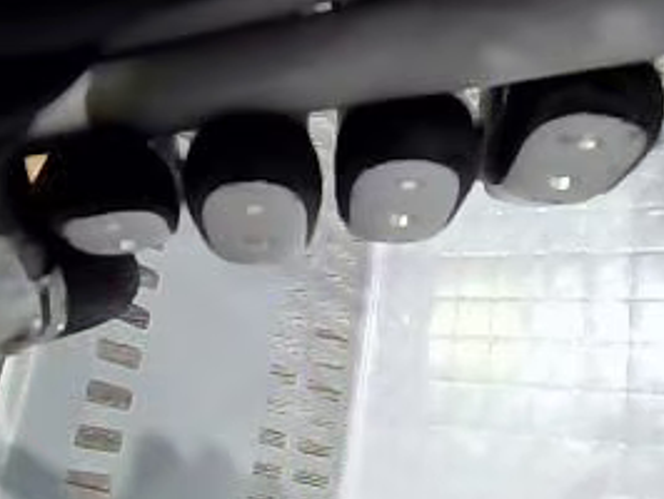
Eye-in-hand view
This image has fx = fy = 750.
Prompt: Between the spot at (131, 452) and the spot at (121, 38), which is at greater depth? Answer in a sentence.
Response: I'd go with the spot at (131, 452).

Prompt: Compared with the spot at (343, 353), is the spot at (8, 130) closer to the camera?
Response: yes

Prompt: I'm checking: the spot at (275, 193) further than 0.1 m from the camera?
Response: no

Prompt: Quick one: depth of the spot at (360, 53)? A rough figure will do. Tell me briefly.
Response: Estimated at 0.08 m.

Prompt: The spot at (233, 450) — depth? A rough figure will do. Answer in a sentence.
Response: I'd estimate 0.28 m.

Prompt: Not the pixel distance, the real one: how far is the spot at (275, 193) from the spot at (233, 450)? A rough figure will do. Tell me briefly.
Response: 0.22 m

Prompt: Estimate, in the real 3D scene, the distance from the spot at (8, 130) to the spot at (360, 53). A rough figure will do. Tell me briefly.
Response: approx 0.03 m

Prompt: How long would a straight line from the spot at (343, 353) to the spot at (121, 38) be? A rough figure will do. Answer in a sentence.
Response: I'd say 0.29 m.

